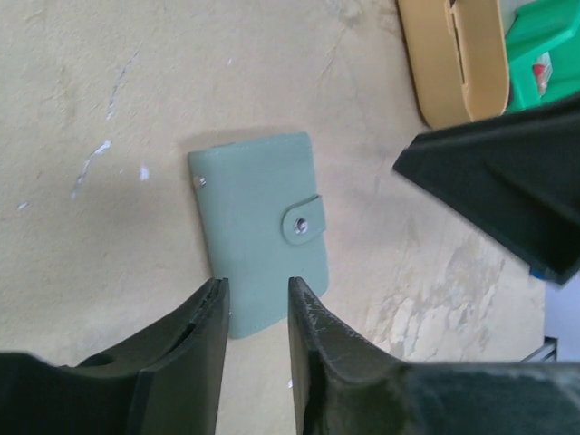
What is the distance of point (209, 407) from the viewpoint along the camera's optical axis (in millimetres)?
100

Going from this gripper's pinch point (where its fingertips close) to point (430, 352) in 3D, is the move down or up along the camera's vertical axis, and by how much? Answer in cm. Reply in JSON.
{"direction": "down", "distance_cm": 10.3}

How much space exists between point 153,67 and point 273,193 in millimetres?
88

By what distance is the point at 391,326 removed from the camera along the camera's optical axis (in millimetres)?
330

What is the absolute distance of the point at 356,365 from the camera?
7.0cm

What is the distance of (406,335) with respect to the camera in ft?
1.135

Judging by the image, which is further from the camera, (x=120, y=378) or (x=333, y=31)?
(x=333, y=31)

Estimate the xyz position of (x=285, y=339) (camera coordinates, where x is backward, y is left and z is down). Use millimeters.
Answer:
(-251, 3, 79)

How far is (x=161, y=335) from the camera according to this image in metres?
0.086

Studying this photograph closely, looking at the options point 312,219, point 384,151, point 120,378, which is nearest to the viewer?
point 120,378

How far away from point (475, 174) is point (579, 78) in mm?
480

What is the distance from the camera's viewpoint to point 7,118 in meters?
0.149

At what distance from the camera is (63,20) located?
162 mm

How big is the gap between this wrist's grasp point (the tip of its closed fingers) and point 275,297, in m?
0.077

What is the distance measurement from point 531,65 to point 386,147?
0.721 ft

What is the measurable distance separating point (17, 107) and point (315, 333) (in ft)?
0.486

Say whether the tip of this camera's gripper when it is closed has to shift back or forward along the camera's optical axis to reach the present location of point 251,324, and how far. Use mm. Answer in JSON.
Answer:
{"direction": "forward", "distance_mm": 66}

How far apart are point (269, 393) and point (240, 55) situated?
0.205 metres

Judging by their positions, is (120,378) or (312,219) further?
(312,219)

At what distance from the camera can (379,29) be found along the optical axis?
0.309 metres

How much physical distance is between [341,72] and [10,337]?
24.9 centimetres

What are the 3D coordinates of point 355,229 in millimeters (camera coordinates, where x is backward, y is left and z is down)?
(-295, -49, 9)

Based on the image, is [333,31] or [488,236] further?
[333,31]

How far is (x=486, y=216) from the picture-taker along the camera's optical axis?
0.166 meters

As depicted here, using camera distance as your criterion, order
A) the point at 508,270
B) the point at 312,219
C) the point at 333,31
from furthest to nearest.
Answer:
the point at 508,270 → the point at 333,31 → the point at 312,219

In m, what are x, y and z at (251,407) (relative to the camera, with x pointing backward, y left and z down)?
(-0.233, 0.024, 0.115)

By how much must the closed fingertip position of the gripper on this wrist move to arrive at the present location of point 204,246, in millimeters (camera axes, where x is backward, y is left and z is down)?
(-61, 34, -10)
